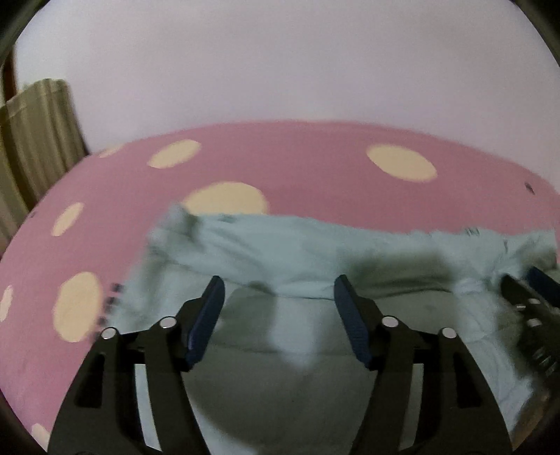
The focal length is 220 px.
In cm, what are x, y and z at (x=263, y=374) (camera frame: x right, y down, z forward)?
(-1.0, 9.5, 11.6)

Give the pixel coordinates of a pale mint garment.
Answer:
[280, 245]

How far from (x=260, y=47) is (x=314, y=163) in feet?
0.880

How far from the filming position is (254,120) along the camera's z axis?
42.3 centimetres

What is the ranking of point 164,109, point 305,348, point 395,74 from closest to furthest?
point 305,348, point 395,74, point 164,109

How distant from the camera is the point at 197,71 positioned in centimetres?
35.9

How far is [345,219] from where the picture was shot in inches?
8.16

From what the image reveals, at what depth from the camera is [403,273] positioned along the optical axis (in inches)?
5.63

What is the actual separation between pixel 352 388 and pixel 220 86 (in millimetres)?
516

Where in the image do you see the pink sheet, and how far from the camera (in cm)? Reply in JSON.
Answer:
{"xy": [315, 168], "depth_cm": 27.2}

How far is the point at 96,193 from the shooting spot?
332mm

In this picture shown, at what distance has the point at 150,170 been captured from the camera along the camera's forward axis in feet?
1.125

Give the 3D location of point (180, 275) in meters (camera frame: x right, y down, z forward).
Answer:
(-0.082, 0.040, 0.167)

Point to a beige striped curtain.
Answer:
(39, 140)

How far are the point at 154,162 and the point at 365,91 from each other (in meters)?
0.427

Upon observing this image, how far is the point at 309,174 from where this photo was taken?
265 millimetres

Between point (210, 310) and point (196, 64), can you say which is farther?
point (196, 64)

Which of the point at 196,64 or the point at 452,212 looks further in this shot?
the point at 196,64

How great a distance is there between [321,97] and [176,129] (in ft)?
1.211

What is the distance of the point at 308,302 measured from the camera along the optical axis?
0.490 feet

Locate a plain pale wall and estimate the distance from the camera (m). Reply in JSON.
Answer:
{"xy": [280, 70], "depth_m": 0.334}
